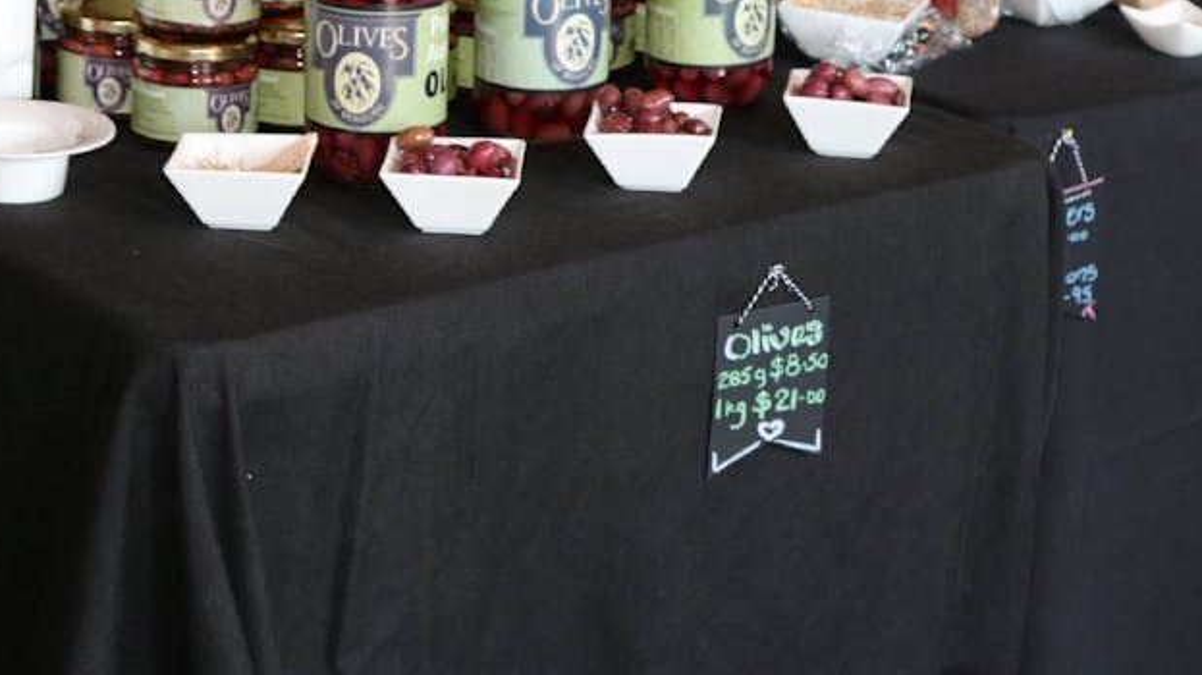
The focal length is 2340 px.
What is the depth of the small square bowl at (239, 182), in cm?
135.7
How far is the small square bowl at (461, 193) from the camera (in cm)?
135.9
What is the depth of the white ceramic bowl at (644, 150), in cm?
145.7
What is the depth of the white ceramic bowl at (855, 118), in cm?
154.4
